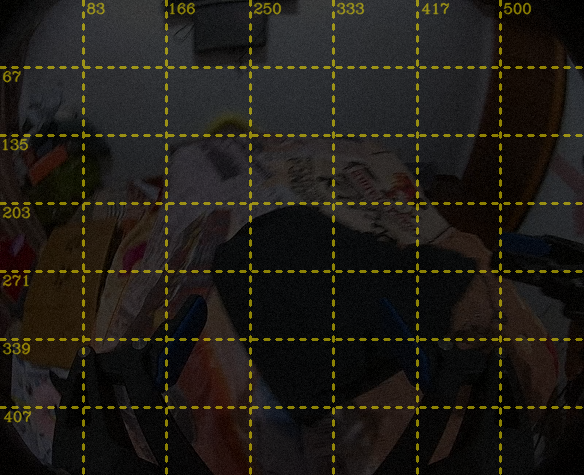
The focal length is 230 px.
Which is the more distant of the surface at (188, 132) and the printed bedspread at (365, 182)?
the surface at (188, 132)
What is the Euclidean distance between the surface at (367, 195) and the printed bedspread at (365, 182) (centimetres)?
approx. 5 centimetres
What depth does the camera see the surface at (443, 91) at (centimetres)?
approx. 120 centimetres
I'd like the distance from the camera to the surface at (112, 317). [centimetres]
approx. 26 centimetres
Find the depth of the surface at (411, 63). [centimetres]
approx. 104 centimetres
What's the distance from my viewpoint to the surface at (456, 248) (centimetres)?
approx. 40 centimetres
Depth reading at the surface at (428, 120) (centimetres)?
approx. 139 centimetres
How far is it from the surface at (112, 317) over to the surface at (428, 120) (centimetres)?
approx. 208 centimetres
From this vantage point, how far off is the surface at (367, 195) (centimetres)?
approx. 57 centimetres
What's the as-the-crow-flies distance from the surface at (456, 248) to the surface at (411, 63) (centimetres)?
approx. 146 centimetres
